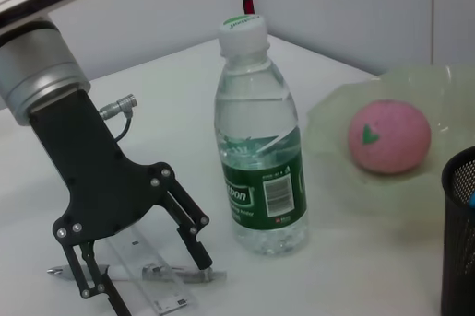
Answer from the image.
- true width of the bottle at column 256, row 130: 58 mm.
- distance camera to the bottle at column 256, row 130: 377 mm.
